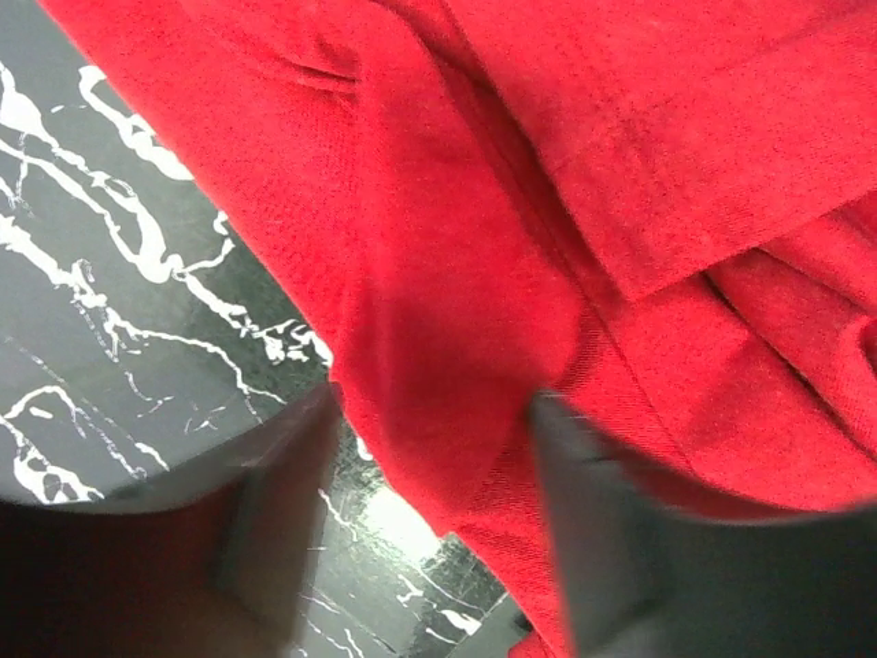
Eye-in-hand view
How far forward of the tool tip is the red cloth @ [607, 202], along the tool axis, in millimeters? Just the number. 23
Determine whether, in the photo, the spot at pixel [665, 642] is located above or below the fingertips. below
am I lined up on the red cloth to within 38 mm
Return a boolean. false
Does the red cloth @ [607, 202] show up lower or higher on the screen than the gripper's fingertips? higher
